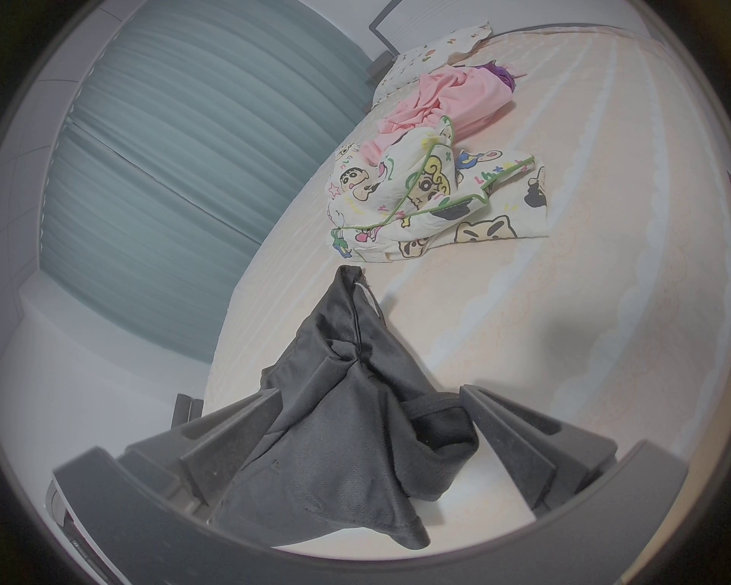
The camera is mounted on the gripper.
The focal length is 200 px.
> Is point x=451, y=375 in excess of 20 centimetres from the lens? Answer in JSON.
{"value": false}
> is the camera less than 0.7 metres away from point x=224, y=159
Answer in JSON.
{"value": false}
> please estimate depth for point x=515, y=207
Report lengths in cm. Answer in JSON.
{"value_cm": 11.8}
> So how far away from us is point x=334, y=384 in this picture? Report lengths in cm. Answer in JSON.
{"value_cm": 15.3}
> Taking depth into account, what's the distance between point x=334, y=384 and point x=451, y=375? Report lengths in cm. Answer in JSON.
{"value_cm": 9.2}
